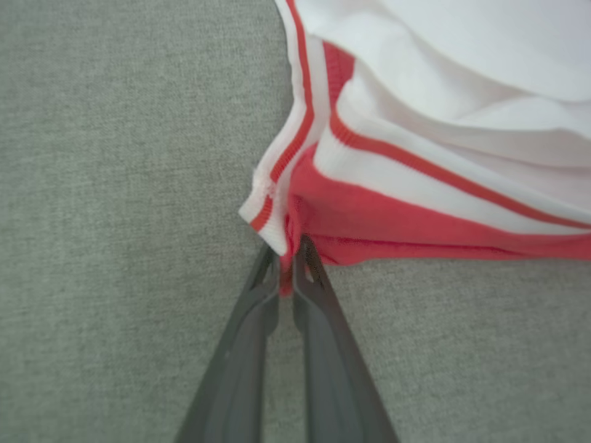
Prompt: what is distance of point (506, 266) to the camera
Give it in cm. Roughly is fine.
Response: 10

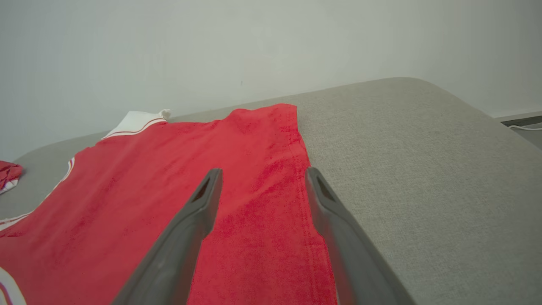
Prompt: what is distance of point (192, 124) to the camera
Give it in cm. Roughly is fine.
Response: 38

